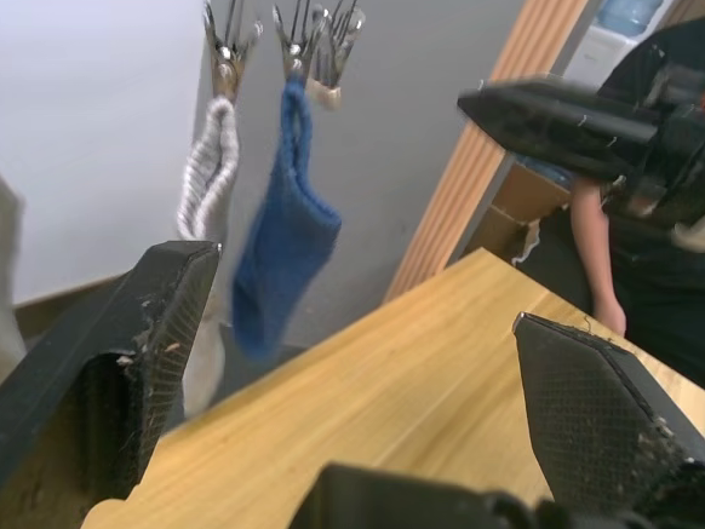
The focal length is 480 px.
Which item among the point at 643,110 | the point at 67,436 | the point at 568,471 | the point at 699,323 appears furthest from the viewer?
the point at 699,323

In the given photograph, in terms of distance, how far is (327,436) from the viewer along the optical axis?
0.34m

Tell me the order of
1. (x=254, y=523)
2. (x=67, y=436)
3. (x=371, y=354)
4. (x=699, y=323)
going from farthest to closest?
(x=699, y=323)
(x=371, y=354)
(x=254, y=523)
(x=67, y=436)

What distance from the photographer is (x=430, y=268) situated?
60.8cm

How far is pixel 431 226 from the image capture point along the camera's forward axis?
0.57 meters

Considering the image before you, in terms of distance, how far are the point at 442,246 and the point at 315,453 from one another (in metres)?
0.31

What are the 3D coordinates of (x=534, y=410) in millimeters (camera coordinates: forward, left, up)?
(96, -36, -29)

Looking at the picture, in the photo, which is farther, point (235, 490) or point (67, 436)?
point (235, 490)

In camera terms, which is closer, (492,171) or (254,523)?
(254,523)

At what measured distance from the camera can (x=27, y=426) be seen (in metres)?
0.06

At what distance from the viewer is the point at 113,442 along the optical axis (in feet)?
0.22

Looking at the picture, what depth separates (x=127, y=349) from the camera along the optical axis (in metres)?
0.06

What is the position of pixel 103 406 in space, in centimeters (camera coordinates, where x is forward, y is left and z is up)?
(6.3, 3.4, -1.9)

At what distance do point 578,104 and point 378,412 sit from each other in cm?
25.5

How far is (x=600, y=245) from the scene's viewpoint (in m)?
0.89

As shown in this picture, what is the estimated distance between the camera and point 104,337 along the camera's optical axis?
6.3 centimetres

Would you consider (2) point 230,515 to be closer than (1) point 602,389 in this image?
No

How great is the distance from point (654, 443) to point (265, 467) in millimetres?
288

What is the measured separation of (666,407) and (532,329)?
0.04 meters

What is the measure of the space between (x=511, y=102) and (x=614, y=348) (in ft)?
0.48

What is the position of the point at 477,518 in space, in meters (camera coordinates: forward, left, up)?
(0.047, -0.012, -0.025)

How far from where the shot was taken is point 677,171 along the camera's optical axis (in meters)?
0.19

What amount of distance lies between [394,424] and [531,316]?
27.0 centimetres
